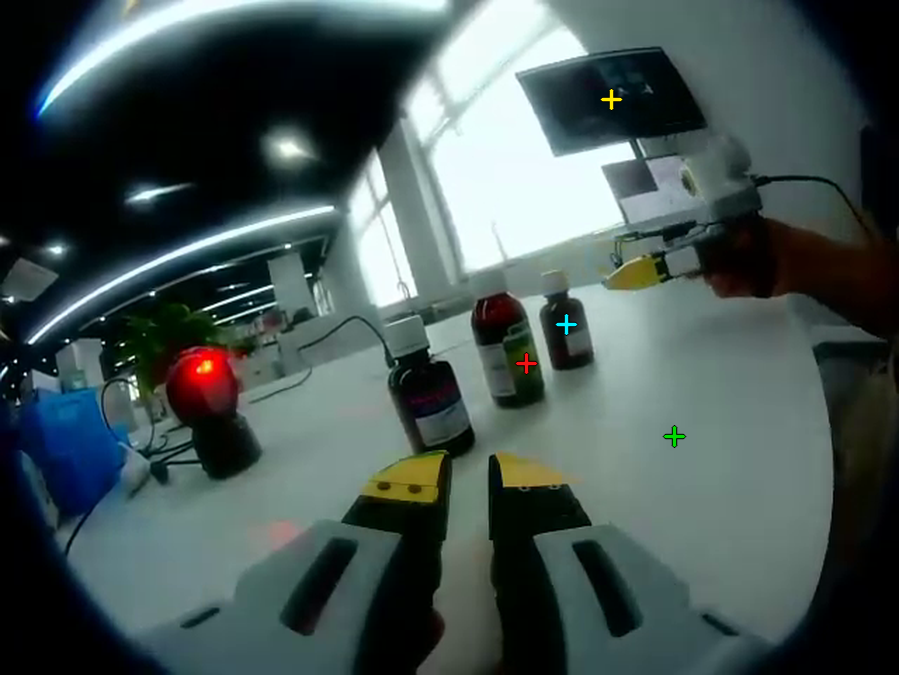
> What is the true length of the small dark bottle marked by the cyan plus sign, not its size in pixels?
0.105 meters.
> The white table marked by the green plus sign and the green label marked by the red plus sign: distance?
0.138 meters.
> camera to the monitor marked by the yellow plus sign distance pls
0.731 meters.
